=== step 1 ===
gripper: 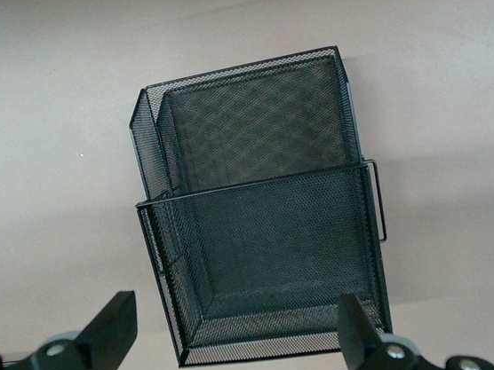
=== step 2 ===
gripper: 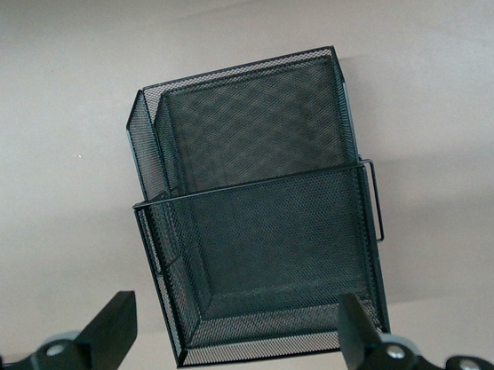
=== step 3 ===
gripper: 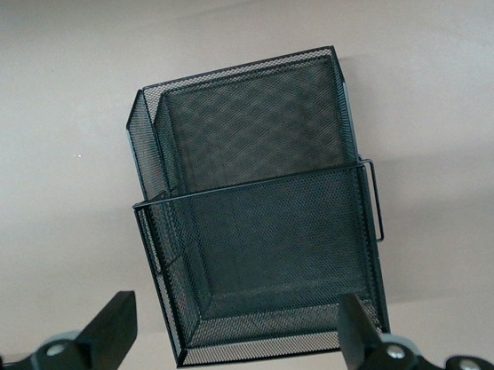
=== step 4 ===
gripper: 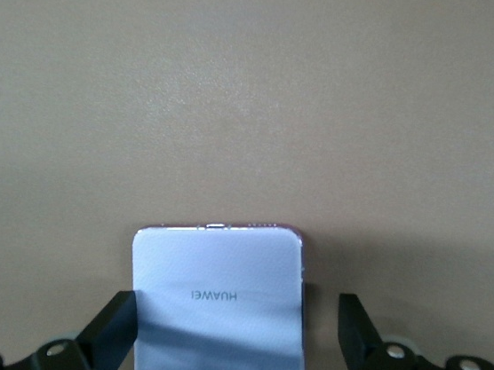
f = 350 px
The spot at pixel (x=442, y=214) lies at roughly sixteen centimetres from the camera.
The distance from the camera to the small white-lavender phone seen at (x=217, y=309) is fifteen centimetres.
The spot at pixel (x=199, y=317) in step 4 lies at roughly fifteen centimetres from the camera.
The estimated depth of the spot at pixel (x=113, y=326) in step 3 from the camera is thirteen centimetres.
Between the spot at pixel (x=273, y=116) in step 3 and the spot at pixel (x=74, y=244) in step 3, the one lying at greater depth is the spot at pixel (x=74, y=244) in step 3.
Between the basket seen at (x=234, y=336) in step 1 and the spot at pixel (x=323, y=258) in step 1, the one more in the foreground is the basket seen at (x=234, y=336) in step 1.
